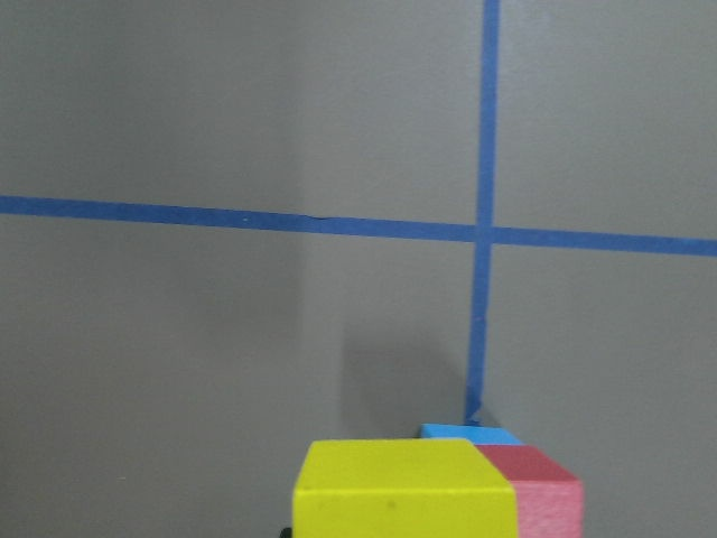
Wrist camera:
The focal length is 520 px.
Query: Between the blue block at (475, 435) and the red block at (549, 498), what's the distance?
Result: 84mm.
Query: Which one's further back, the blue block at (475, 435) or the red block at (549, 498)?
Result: The blue block.
